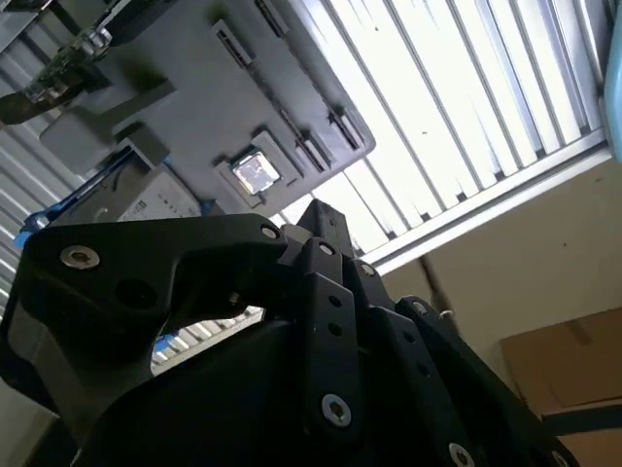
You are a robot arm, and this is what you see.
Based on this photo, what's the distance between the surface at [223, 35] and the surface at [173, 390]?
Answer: 0.291 m
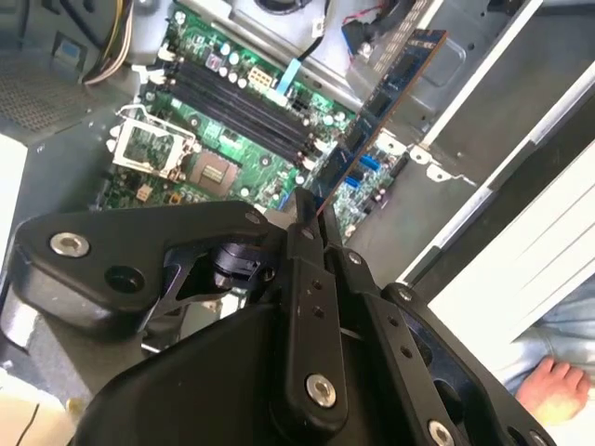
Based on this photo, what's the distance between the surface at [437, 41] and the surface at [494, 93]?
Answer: 0.193 m
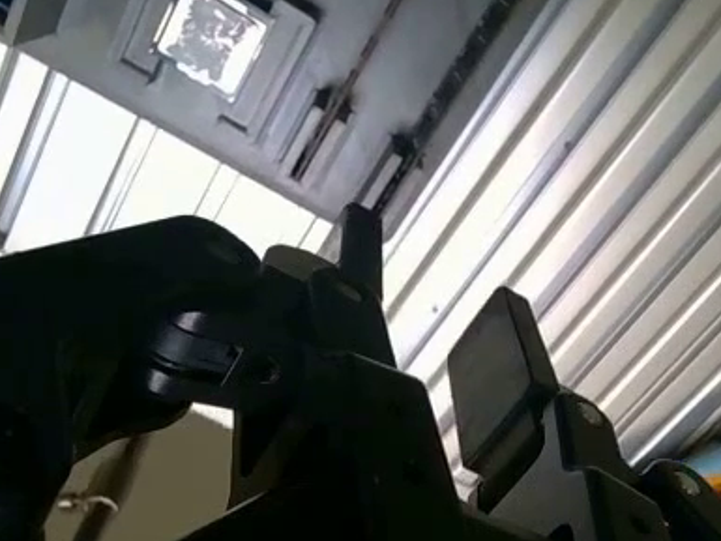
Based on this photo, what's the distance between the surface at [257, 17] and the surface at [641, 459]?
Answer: 0.293 m
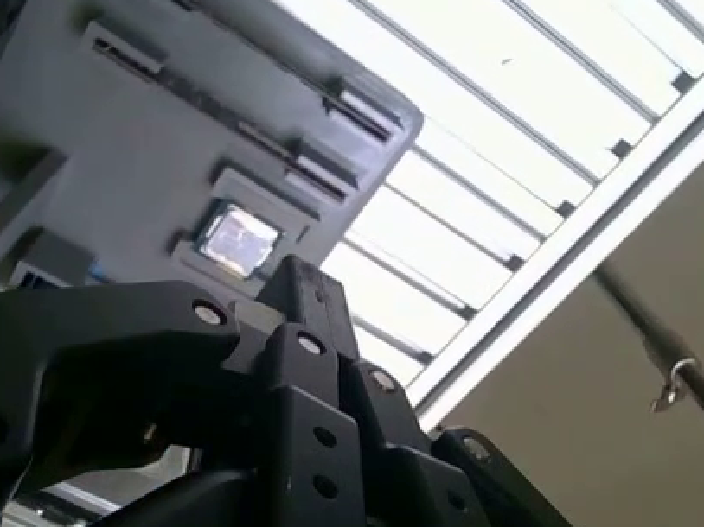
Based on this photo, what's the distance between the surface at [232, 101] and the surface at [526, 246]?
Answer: 0.180 m
